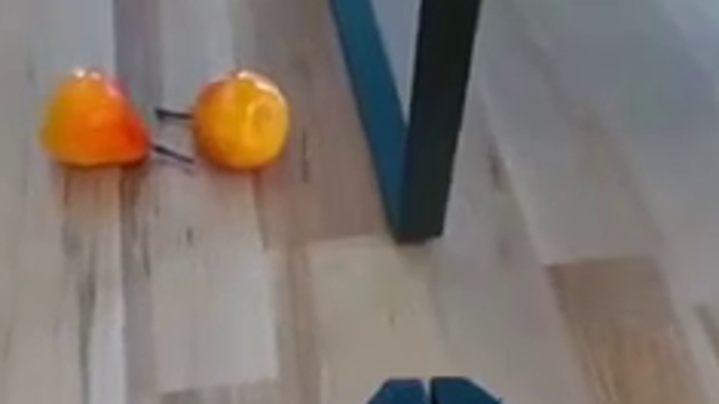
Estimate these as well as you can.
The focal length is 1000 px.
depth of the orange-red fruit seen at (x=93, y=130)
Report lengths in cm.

roughly 32.0 cm

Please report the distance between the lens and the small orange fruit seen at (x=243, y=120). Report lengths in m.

roughly 0.322 m

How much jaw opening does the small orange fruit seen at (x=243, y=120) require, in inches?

roughly 1.2 in

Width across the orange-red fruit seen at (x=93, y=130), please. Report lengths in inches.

roughly 1.2 in

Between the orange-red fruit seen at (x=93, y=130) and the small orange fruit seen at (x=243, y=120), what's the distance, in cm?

roughly 4.8 cm

